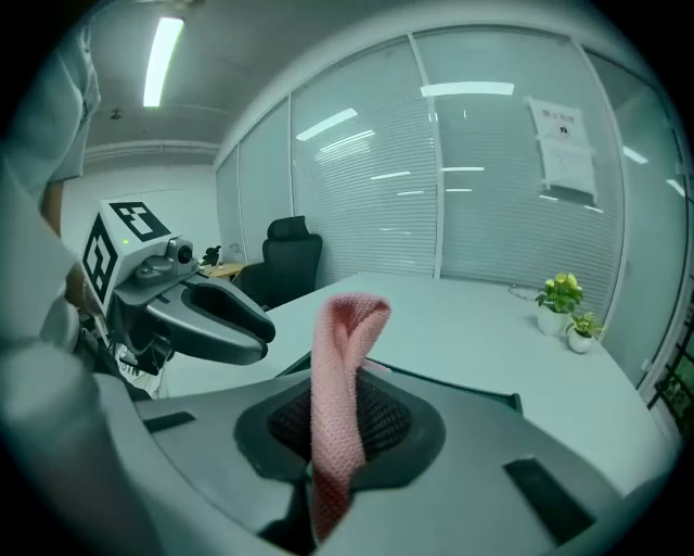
Say the depth of point (444, 165). Use a full sentence.
=> From the viewpoint of this photo, point (444, 165) is 618 mm away.
At what distance from the camera does point (260, 199) appear? Use a full sentence.
=> From where the picture was taken, point (260, 199) is about 1417 mm away.
Compute the depth of point (402, 381) in camera coordinates. Use a full sentence.
=> Point (402, 381) lies at roughly 75 mm from the camera.
I want to know how far point (291, 331) is from the camera. Use a full sentence.
=> In camera coordinates, point (291, 331) has a depth of 390 mm.
Can you tell how far point (262, 164) is from the camera? Use a full sentence.
=> The depth of point (262, 164) is 1278 mm.
